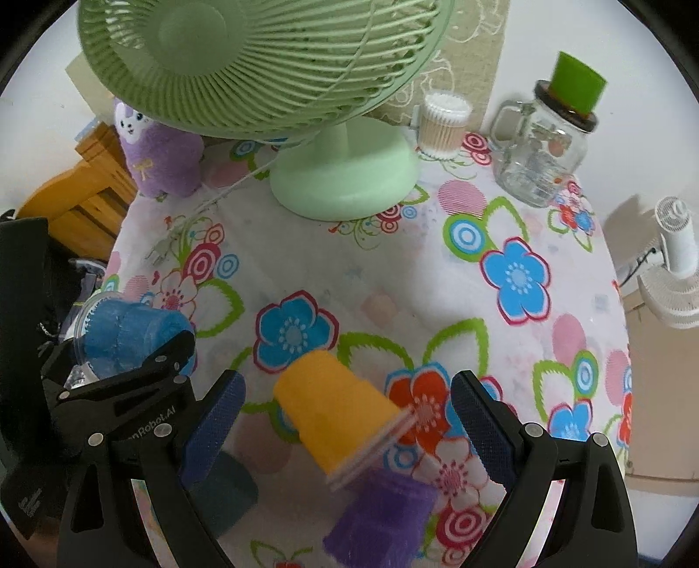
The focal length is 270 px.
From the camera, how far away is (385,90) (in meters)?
0.119

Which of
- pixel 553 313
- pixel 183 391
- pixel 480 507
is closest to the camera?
pixel 183 391

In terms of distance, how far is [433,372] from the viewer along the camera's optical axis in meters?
0.208

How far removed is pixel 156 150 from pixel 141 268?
0.153m

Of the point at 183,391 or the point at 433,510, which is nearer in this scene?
the point at 183,391

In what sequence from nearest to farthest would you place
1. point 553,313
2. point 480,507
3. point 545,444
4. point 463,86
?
point 545,444, point 480,507, point 553,313, point 463,86

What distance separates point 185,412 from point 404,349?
175 mm

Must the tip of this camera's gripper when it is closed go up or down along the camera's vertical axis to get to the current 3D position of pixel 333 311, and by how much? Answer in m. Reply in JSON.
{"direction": "up", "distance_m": 0.026}

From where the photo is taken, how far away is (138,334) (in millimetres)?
126

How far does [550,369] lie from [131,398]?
0.309 m

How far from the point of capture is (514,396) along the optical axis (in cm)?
19.2

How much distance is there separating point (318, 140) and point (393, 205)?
0.340ft

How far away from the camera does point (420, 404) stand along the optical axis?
0.200m

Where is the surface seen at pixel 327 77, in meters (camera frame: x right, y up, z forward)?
(-0.010, 0.106, 0.096)

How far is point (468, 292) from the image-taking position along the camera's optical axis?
8.97 inches

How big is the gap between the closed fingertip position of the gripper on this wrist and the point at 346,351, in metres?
0.092

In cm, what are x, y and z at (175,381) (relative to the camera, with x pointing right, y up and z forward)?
(-8.0, -3.8, 10.2)

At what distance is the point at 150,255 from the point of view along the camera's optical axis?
10.92 inches

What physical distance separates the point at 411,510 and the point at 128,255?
43.0 cm

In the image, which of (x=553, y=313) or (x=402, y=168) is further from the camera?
(x=402, y=168)

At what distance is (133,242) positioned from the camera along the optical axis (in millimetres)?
291

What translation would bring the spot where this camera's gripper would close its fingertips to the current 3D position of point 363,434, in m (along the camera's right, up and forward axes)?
(0.008, -0.039, 0.007)

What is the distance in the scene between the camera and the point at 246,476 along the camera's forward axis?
17.7 cm

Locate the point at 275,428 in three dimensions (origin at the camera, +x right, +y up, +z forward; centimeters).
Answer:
(-6.1, -10.9, 20.3)

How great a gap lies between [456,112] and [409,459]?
338mm

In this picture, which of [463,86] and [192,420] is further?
[463,86]

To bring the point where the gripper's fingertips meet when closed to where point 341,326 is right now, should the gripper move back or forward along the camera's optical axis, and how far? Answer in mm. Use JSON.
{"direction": "forward", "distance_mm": 99}
